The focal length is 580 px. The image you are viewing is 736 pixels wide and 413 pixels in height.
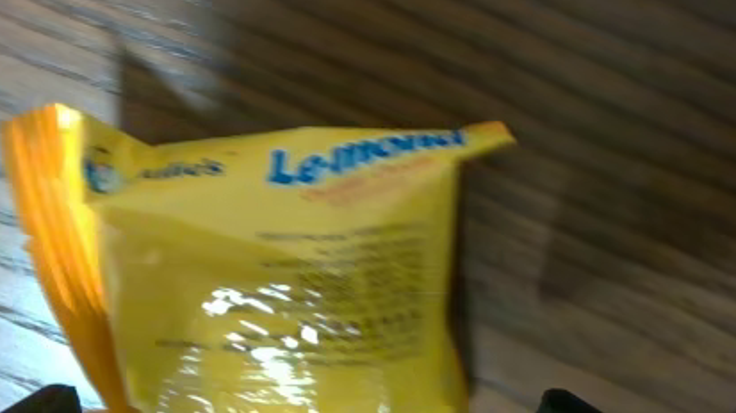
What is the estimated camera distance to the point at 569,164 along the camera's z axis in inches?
4.23

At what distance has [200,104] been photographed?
10.1cm

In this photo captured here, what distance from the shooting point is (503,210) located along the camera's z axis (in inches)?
4.31

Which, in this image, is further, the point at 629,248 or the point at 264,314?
the point at 629,248

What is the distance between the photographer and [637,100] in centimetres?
10.5

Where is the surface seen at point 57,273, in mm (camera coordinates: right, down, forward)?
(-50, 11, 88)

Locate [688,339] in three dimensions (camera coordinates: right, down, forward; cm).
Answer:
(6.2, 2.6, 11.9)

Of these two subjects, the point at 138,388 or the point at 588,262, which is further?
the point at 588,262

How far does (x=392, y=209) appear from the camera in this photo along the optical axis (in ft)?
0.294

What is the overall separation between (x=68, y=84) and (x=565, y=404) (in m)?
0.098

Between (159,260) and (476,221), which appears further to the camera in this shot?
(476,221)

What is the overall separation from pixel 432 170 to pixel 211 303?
0.040m

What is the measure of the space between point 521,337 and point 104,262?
7.9cm

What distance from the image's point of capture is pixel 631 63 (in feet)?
0.338

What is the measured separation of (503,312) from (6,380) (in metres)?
0.105

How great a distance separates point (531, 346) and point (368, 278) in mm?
46

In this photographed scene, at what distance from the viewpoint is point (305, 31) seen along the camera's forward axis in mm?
98

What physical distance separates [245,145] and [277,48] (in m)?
0.018

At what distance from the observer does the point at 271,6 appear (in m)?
0.097

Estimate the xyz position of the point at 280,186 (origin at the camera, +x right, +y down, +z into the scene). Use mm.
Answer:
(-14, -3, 89)

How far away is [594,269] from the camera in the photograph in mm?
114
